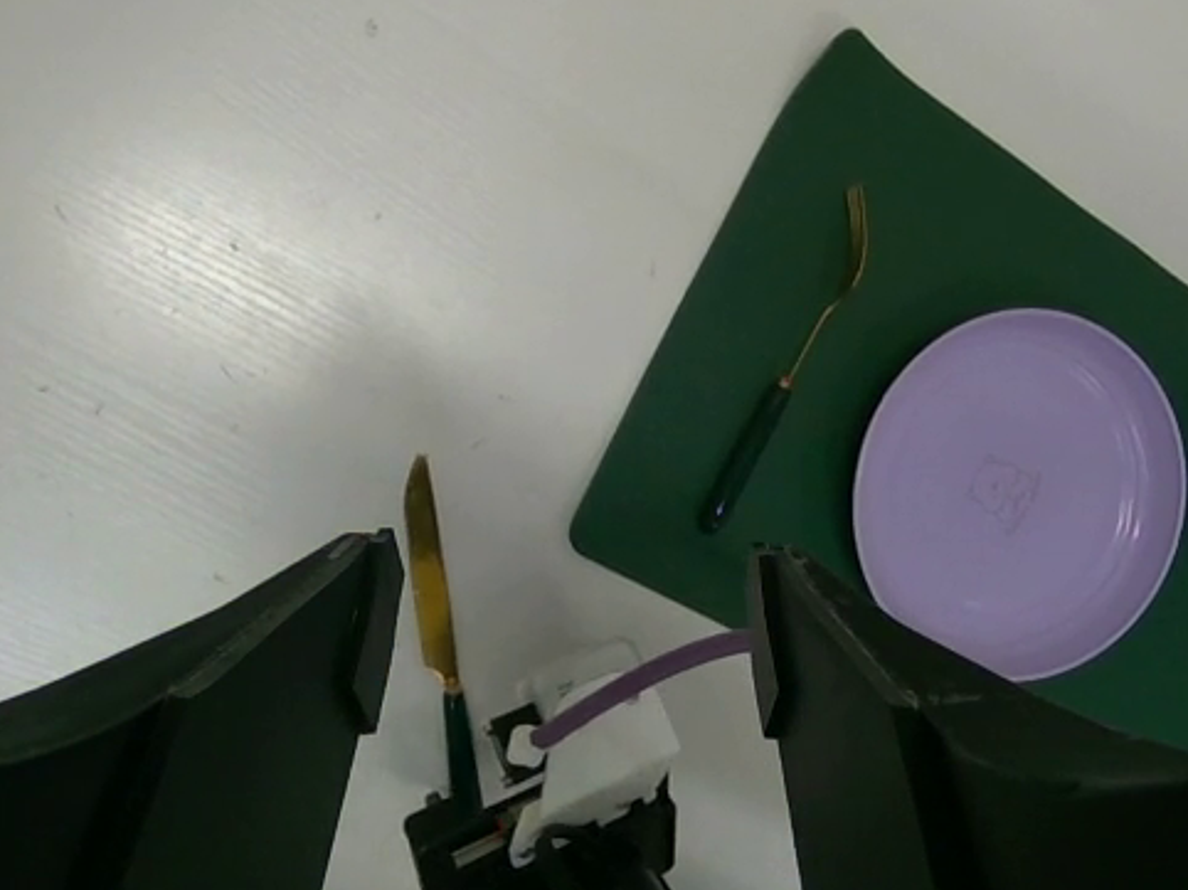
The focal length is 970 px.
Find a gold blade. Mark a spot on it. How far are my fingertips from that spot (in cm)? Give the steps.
Where the fingertips would meet: pixel (566, 561), depth ≈ 14.9 cm
Gold blade: pixel (427, 573), depth ≈ 46.3 cm
Forward = object depth - fingertip depth = 46.3 - 14.9 = 31.4 cm
Right of the fingertips ≈ -7.9 cm
Down from the fingertips ≈ 4.1 cm
Total distance = sqrt(forward^2 + right^2 + down^2) = sqrt(31.4^2 + (-7.9)^2 + 4.1^2) = 32.6 cm
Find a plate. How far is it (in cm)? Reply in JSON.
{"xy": [1019, 491], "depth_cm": 53.3}
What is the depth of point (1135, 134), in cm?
53.7
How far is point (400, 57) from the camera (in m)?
0.437
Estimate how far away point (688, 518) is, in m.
0.494
